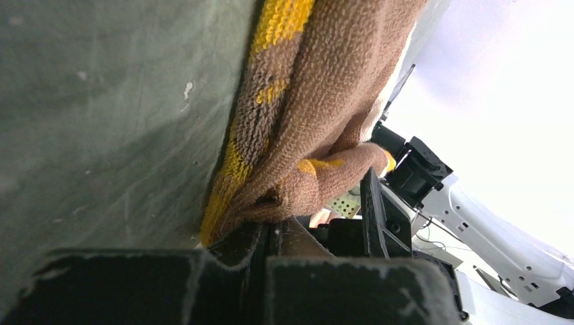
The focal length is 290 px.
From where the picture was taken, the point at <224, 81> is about 0.070 meters away.
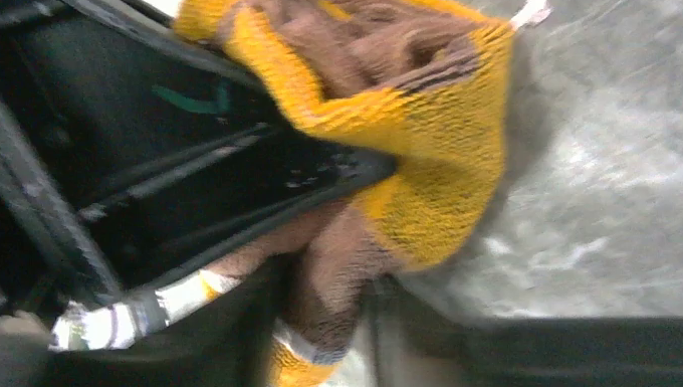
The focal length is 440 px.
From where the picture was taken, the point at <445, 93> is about 0.089 meters away.
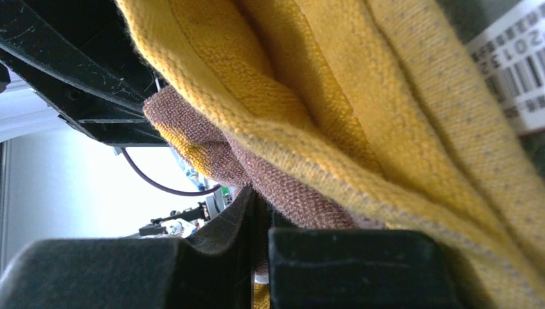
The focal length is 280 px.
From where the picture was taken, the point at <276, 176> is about 0.084 meters away.
